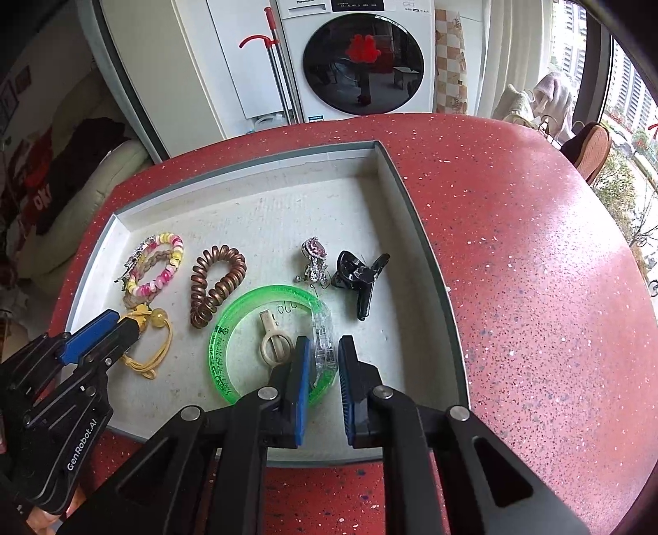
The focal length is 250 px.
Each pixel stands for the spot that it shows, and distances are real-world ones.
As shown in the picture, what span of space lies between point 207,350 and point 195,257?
8.1 centimetres

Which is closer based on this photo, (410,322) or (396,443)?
(396,443)

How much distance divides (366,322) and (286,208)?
11.5 cm

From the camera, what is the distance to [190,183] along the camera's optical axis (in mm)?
200

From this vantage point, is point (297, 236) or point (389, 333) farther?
point (297, 236)

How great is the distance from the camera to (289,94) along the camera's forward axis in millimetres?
706

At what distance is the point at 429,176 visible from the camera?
202mm

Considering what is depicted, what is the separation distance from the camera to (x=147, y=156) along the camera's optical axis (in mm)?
775

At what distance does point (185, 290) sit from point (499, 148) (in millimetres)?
365

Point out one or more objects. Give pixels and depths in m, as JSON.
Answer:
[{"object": "tray", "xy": [412, 216], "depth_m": 0.136}, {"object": "cream clip", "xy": [274, 344], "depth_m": 0.137}]

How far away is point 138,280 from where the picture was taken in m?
0.184

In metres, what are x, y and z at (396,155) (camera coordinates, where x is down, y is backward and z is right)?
(-0.126, -0.224, 0.074)

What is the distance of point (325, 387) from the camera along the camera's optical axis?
0.117 meters

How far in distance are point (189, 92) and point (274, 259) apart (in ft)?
2.727

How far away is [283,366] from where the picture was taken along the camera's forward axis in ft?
0.324

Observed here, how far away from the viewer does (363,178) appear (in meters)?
0.205

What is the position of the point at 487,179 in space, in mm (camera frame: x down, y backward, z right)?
(-99, -193, 162)

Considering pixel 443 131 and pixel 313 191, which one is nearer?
pixel 313 191
